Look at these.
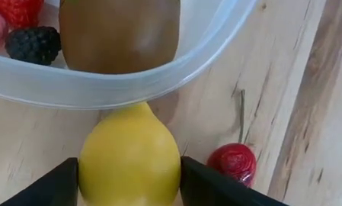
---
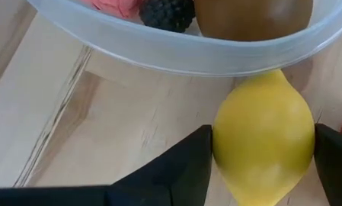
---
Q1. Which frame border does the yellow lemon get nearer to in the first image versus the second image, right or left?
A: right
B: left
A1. B

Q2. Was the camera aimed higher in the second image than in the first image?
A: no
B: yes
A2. A

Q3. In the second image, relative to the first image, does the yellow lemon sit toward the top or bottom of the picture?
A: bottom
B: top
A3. B

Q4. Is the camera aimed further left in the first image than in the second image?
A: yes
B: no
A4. B

